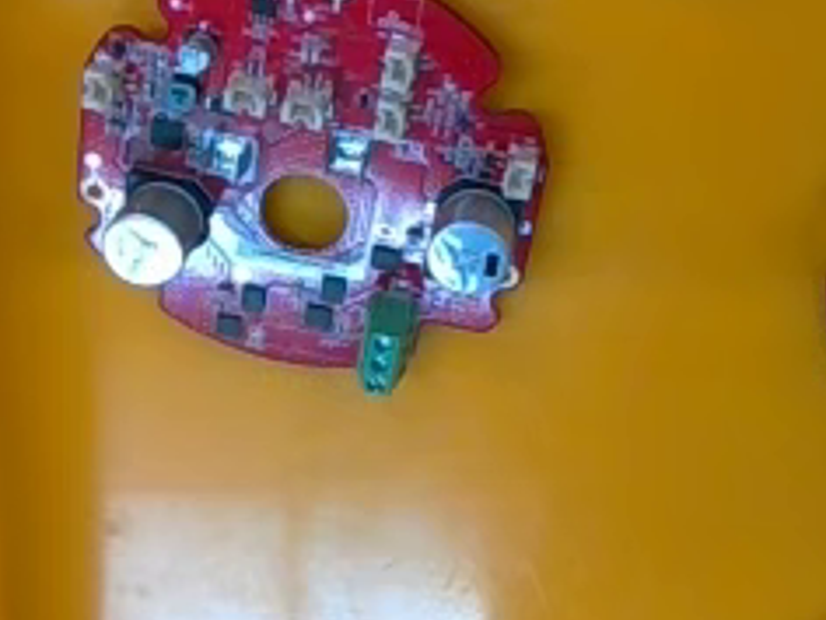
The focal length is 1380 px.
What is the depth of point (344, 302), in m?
0.29
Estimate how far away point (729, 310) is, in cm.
29.3
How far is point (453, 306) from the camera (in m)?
0.29
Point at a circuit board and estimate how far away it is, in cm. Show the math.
Position in the image: (180, 159)
Edges: (82, 93), (534, 227)
Size in pixels = √((534 − 82)² + (227 − 93)²) = 471 px
Physical size ≈ 9.1 cm
Depth = focal length × physical size / size in pixels = 1380 × 9.1 / 471 = 26.7 cm
